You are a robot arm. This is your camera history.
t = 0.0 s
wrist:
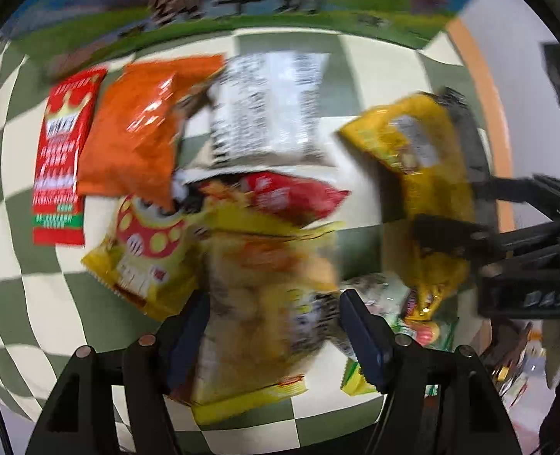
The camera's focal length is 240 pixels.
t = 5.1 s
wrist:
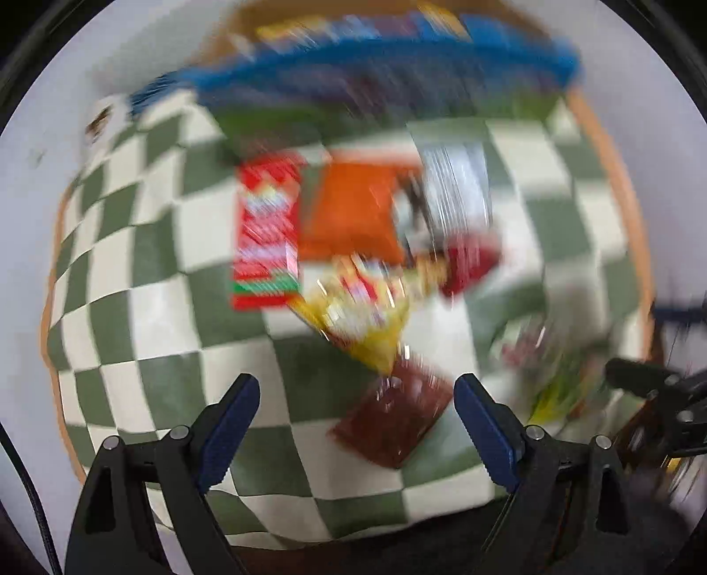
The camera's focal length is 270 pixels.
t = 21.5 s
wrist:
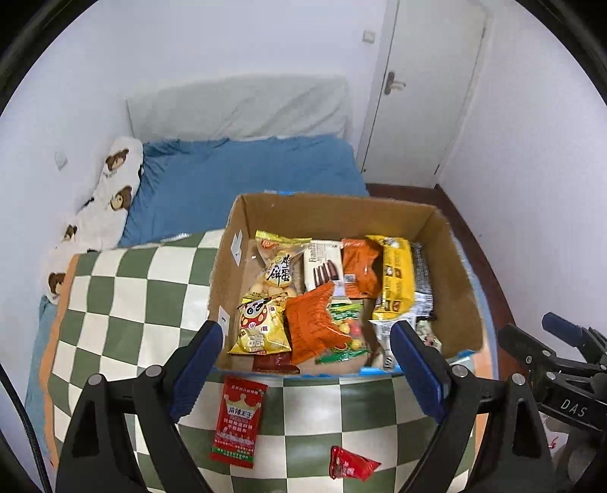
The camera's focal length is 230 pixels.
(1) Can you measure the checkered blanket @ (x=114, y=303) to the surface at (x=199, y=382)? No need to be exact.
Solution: 35 centimetres
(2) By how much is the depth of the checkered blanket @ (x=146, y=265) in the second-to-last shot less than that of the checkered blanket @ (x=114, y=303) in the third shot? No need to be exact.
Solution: 8 centimetres
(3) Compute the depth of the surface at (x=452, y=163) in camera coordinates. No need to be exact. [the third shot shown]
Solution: 163 centimetres
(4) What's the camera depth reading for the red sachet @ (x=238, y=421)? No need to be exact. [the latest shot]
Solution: 24 centimetres
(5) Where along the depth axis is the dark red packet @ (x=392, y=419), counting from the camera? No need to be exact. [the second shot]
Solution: 18 centimetres
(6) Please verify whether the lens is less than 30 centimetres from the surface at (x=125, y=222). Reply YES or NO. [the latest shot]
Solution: NO
